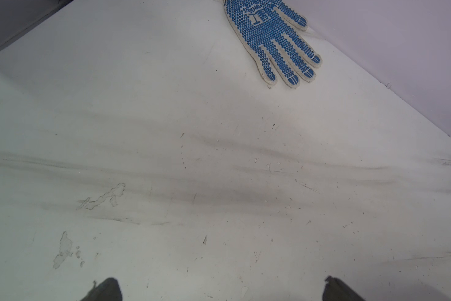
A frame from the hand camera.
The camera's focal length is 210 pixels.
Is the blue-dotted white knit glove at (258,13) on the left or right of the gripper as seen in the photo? right
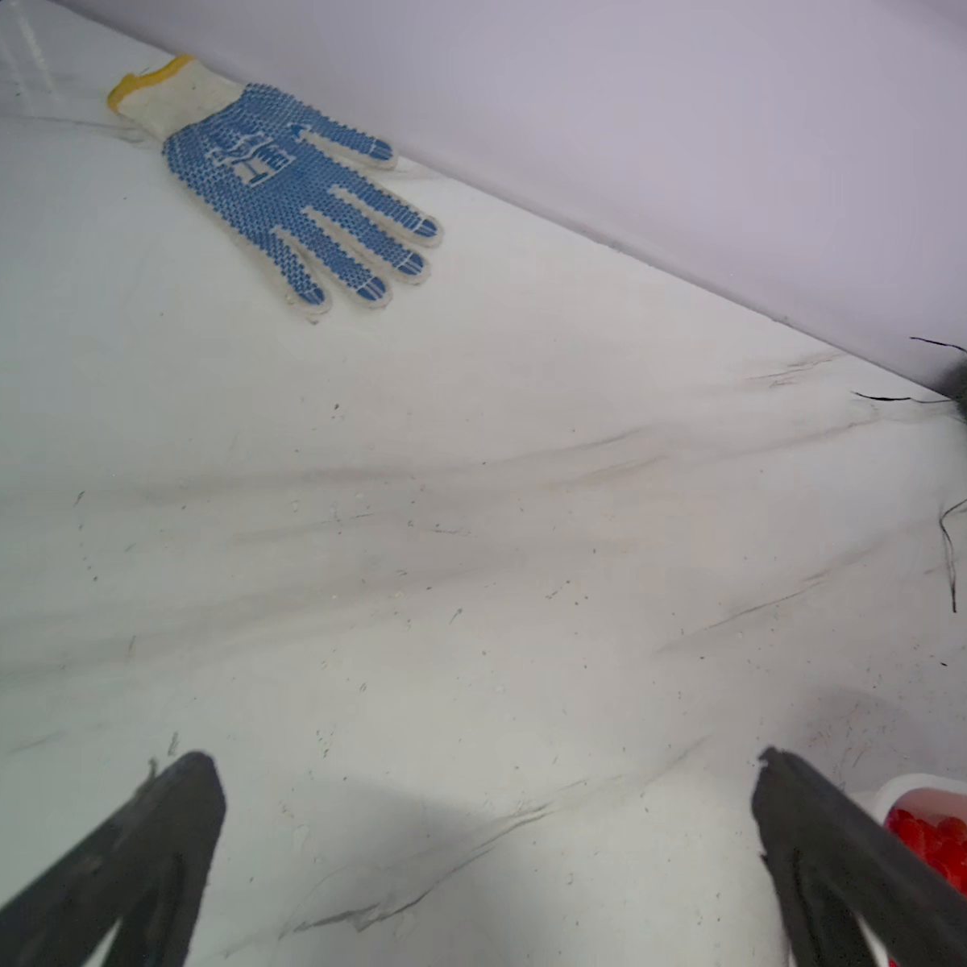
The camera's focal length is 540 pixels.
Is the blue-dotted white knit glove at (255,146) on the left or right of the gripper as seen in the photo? left
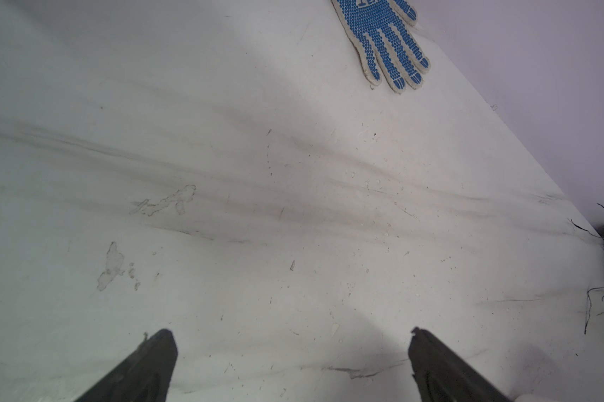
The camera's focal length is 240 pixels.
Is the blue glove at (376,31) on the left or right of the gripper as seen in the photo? right
